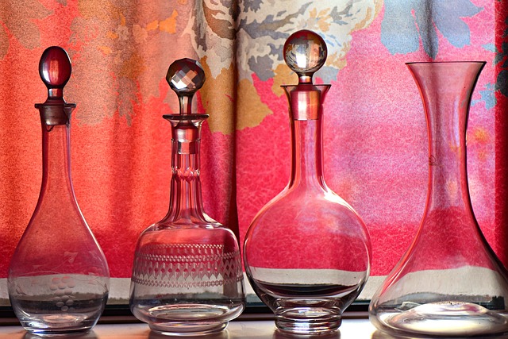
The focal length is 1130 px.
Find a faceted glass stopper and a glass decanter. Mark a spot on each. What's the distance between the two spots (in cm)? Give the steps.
Faceted glass stopper: at (185, 81), depth ≈ 116.5 cm
Glass decanter: at (305, 218), depth ≈ 115.1 cm
Offset in the image plane ≈ 18.8 cm
Depth offset = 116.5 - 115.1 = 1.4 cm
Straight-line distance = sqrt(offset in the image plane^2 + depth offset^2) = sqrt(18.8^2 + 1.4^2) = 18.9 cm
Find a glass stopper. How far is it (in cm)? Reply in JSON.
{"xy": [55, 71], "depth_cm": 116.2}
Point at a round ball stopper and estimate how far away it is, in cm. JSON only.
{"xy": [305, 52], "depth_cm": 116.1}
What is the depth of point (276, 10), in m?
1.314
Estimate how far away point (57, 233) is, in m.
1.156
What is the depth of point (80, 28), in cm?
130.5
